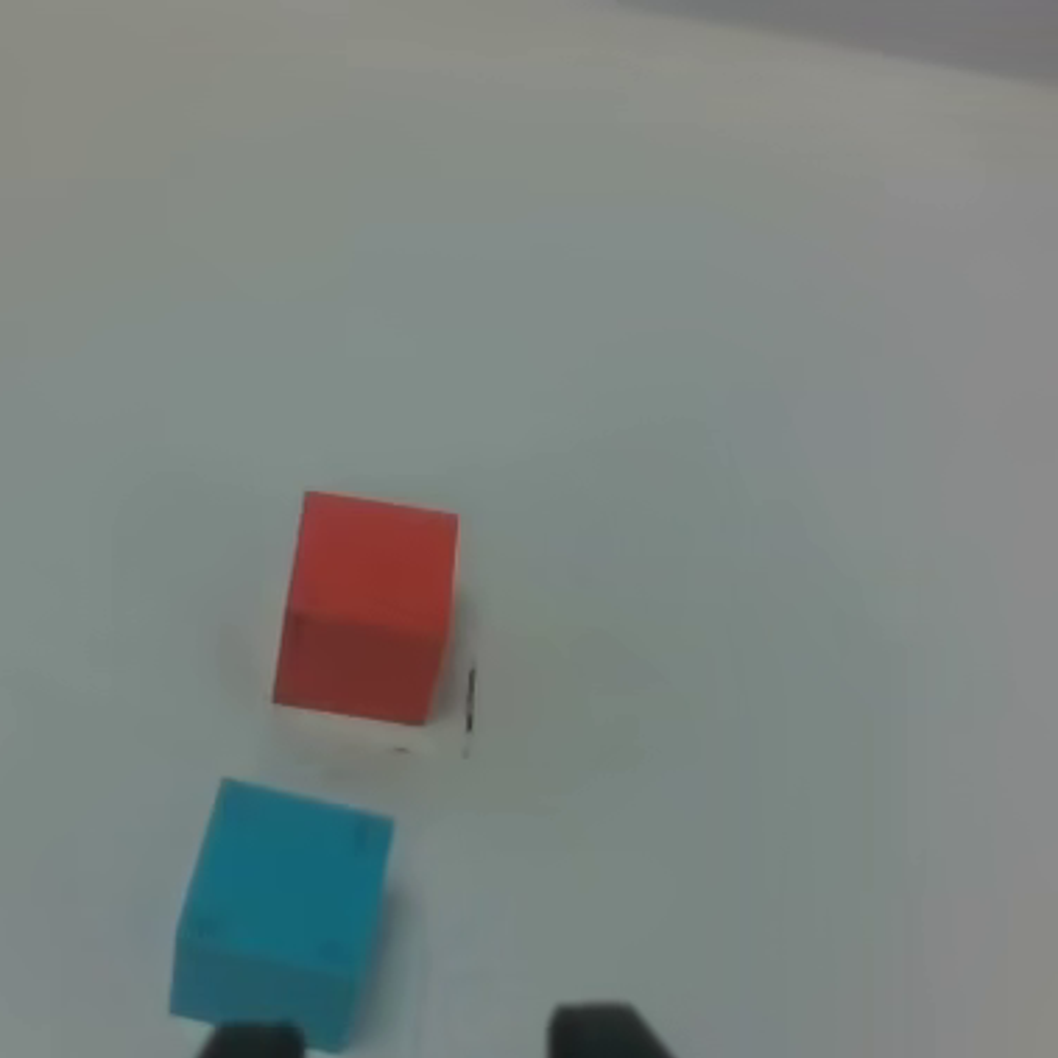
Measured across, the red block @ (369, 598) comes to 3.9 centimeters.
